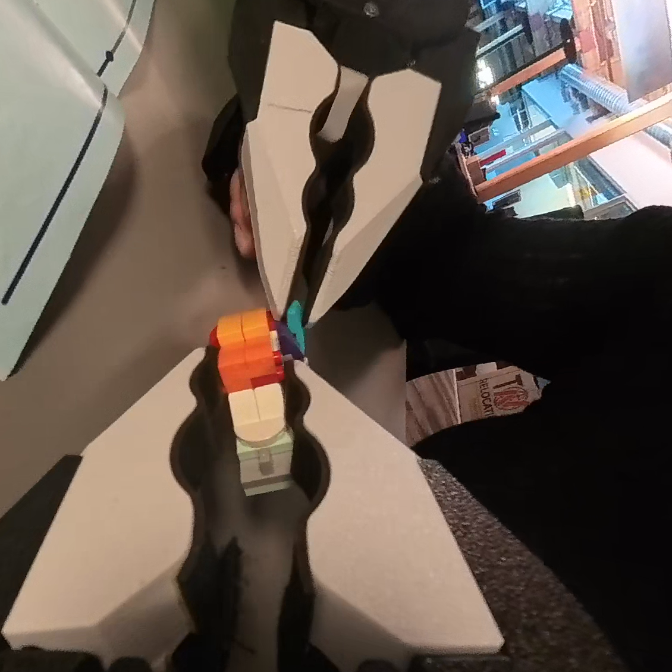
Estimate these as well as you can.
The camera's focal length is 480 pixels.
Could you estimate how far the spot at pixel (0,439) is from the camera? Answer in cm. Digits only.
9.0
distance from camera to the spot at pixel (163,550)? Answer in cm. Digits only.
6.6
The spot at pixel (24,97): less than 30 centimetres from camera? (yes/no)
Yes
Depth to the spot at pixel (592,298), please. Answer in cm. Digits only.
36.9
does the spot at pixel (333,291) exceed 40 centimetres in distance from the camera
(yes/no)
No
